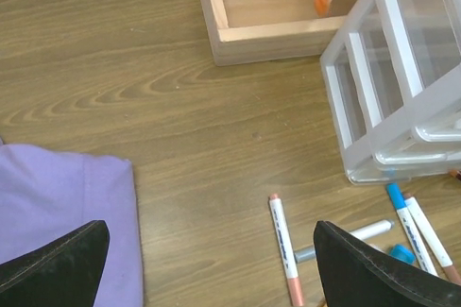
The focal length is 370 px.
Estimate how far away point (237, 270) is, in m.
0.395
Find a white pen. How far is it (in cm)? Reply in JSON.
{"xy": [417, 243], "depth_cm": 41.9}
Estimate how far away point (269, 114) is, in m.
0.444
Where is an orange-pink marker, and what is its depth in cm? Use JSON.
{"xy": [276, 208], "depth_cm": 40.8}
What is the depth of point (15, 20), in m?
0.436
